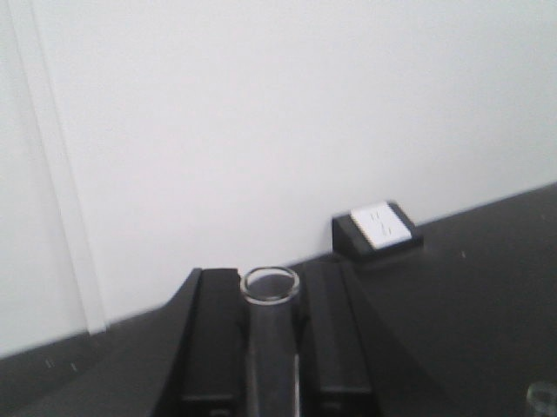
The camera is separated from the surface at (478, 232) by 0.846 m.
The surface at (245, 269) has a depth from the camera of 0.743 m.
From the viewpoint of this photo, the surface at (170, 367) is 0.076 m away.
In this image, the depth of the surface at (103, 184) is roughly 0.607 m.
Of the surface at (83, 393) and the surface at (177, 191), the lower depth value goes to the surface at (83, 393).
The distance from the surface at (434, 211) to the surface at (177, 191) is 0.565 m.
The surface at (434, 211) lies at roughly 0.926 m from the camera.
Taking depth into account, the surface at (103, 184) and the surface at (83, 393) are 0.577 m apart.
